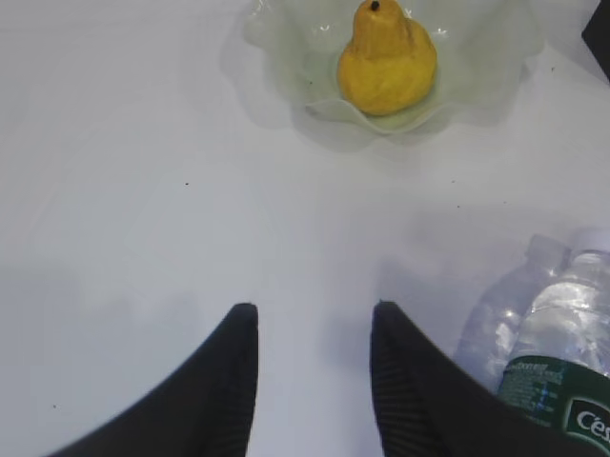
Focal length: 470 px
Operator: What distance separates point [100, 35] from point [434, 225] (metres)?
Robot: about 0.339 metres
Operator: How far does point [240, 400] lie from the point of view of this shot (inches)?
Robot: about 3.8 inches
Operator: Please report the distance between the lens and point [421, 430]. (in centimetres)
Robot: about 7.8 centimetres
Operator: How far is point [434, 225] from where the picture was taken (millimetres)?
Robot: about 325 millimetres
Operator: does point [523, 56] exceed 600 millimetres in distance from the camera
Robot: no
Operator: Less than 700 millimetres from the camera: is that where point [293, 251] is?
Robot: yes
